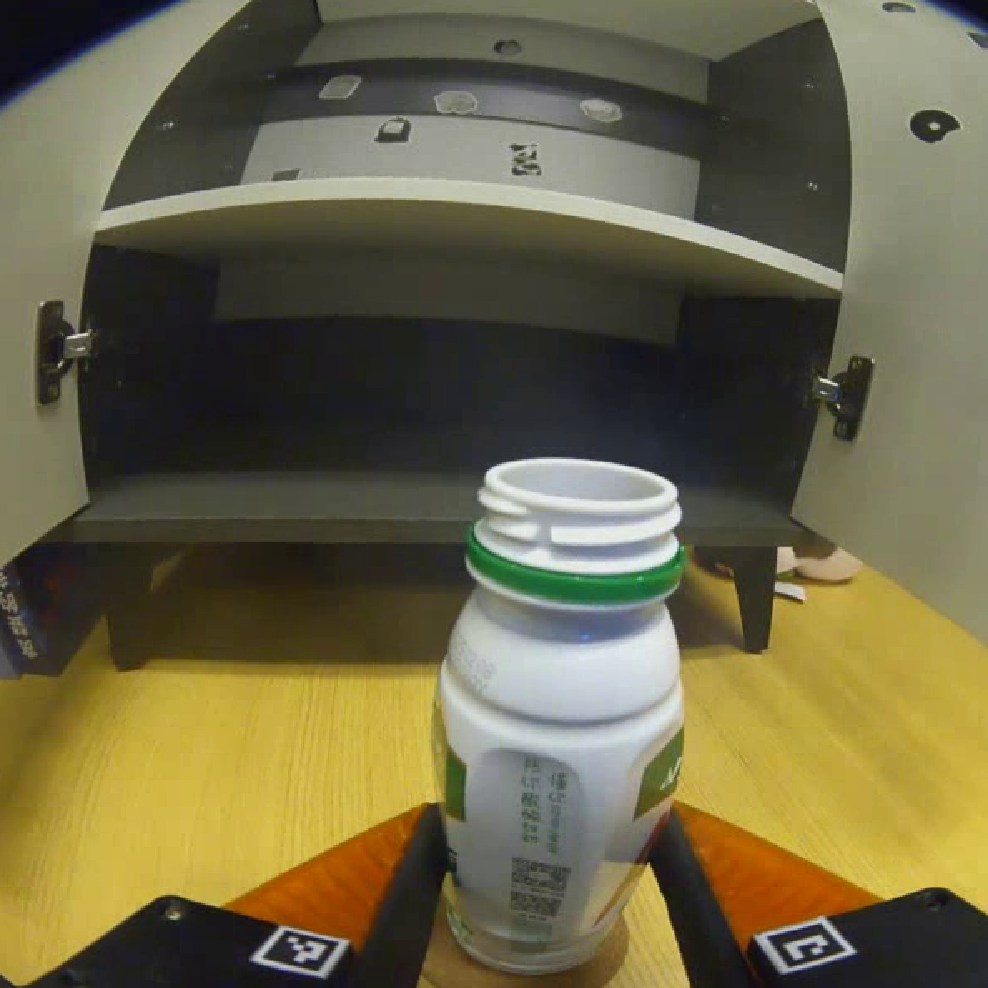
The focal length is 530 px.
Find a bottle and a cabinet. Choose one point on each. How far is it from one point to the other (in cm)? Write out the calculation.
Bottle: pixel (561, 721), depth ≈ 8.6 cm
Cabinet: pixel (469, 223), depth ≈ 25.1 cm
Gap across the image ≈ 26.0 cm
Depth gap = 25.1 − 8.6 = 16.5 cm
Total distance = √(gap across the image² + depth gap²) = √(26.0² + 16.5²) = 30.8 cm
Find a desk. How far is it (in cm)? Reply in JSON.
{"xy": [152, 769], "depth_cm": 21.0}
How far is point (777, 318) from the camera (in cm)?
34.8
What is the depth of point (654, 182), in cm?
45.4
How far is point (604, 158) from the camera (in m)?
0.43
